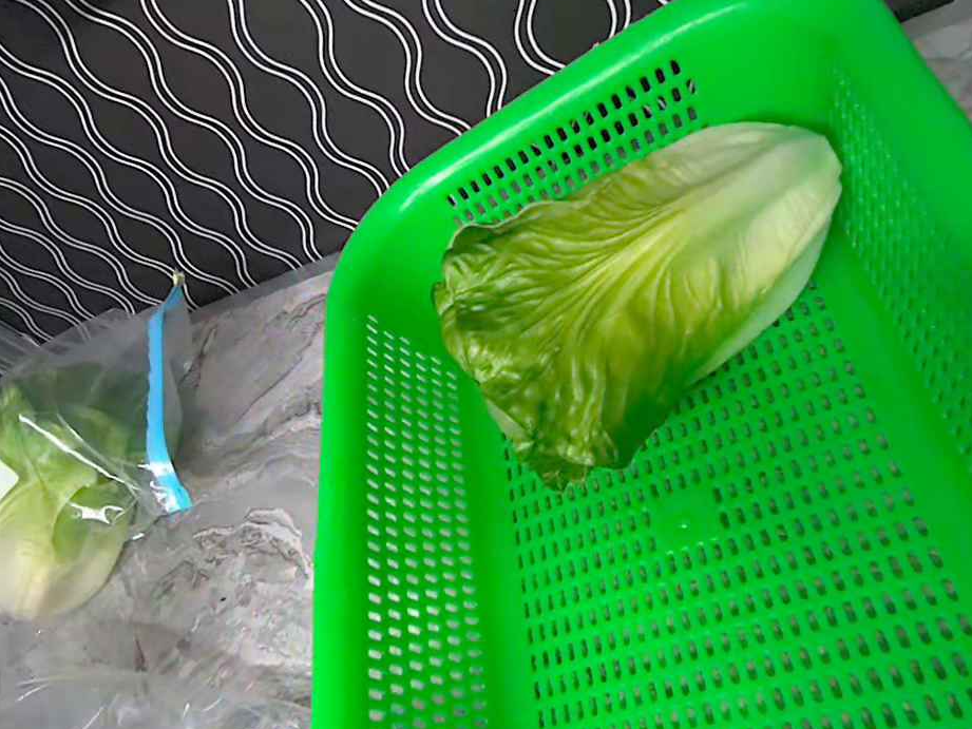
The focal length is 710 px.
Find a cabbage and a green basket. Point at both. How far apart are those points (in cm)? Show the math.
Cabbage: at (596, 300), depth ~ 26.6 cm
Green basket: at (927, 590), depth ~ 25.0 cm
Difference across the image ~ 15.0 cm
Depth difference = 26.6 - 25.0 = 1.6 cm
Straight-line distance = sqrt(difference across the image**2 + depth difference**2) = sqrt(15.0**2 + 1.6**2) = 15.1 cm
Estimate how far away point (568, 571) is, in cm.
33.1
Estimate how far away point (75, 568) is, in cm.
51.7
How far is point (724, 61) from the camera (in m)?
0.307
